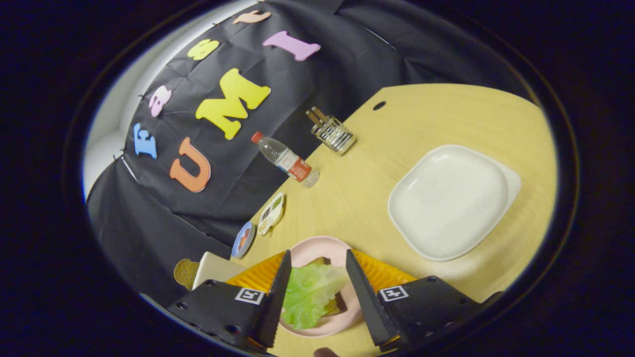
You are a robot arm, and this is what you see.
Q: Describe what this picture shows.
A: A black and yellow gripper reaches over a pink plate of lettuce on a light wooden table, with a white tray, a red-capped bottle and other items nearby and colorful letters on a black cloth behind.
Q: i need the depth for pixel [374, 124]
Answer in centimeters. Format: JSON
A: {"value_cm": 44.6}
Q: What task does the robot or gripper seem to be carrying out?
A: It seems to be preparing food, handling lettuce on a pink plate.
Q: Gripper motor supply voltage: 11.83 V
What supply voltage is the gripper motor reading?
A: The gripper motor supply voltage is 11.83 V.
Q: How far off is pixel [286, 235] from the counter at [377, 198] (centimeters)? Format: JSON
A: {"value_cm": 26.4}
